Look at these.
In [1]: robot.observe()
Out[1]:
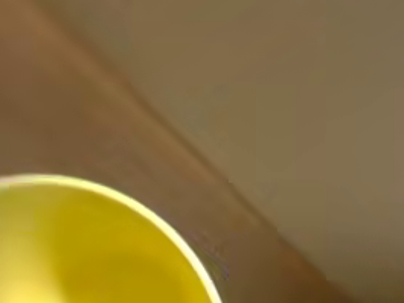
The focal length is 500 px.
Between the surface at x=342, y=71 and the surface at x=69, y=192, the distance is 30 centimetres.
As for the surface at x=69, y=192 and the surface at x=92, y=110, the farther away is the surface at x=92, y=110.
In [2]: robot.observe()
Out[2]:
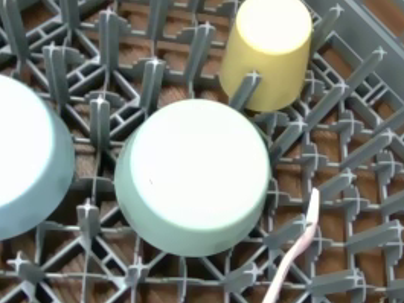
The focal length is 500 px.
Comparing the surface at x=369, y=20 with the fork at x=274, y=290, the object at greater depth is the surface at x=369, y=20.
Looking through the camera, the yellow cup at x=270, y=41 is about 37 centimetres away.
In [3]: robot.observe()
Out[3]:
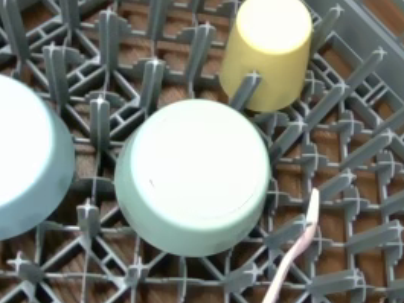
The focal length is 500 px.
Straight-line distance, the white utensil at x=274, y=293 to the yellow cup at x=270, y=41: 19 centimetres.
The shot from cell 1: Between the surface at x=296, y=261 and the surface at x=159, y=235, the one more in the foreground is the surface at x=159, y=235.
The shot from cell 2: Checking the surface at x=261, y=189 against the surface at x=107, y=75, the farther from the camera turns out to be the surface at x=107, y=75.
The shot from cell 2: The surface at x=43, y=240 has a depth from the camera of 39 centimetres.
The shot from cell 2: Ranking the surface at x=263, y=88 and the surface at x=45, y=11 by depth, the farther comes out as the surface at x=45, y=11.
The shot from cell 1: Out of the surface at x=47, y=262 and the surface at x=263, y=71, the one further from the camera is the surface at x=263, y=71.
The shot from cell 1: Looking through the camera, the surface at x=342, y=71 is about 38 centimetres away.
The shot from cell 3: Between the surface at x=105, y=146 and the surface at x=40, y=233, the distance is 9 centimetres.
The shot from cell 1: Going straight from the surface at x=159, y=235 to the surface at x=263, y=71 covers 30 centimetres.
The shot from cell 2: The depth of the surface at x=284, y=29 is 37 centimetres.
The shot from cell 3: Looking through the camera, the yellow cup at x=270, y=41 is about 37 centimetres away.
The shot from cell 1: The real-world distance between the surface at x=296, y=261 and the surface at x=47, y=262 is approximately 61 centimetres.
